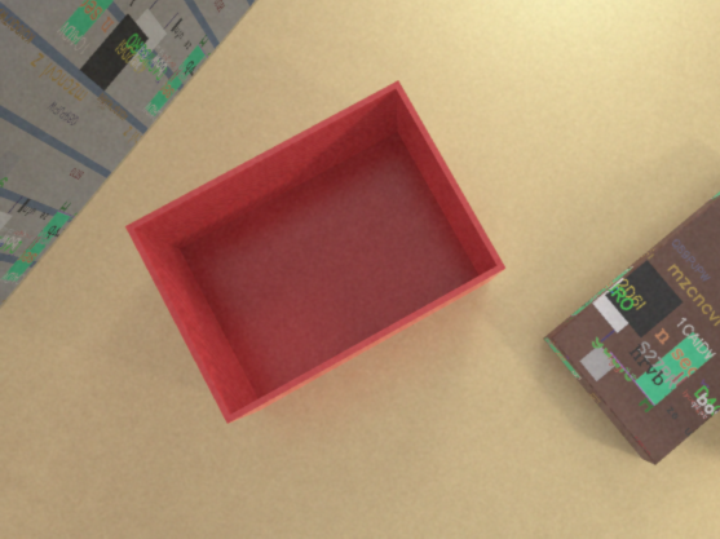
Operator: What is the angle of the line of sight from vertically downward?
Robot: 6 deg
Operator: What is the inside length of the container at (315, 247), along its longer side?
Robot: 5 inches
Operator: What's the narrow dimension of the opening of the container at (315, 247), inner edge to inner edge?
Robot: 4 inches
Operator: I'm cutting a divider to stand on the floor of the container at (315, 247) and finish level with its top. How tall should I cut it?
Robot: 3 inches
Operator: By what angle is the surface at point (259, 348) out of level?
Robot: 0 deg
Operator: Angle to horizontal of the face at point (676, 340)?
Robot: 0 deg
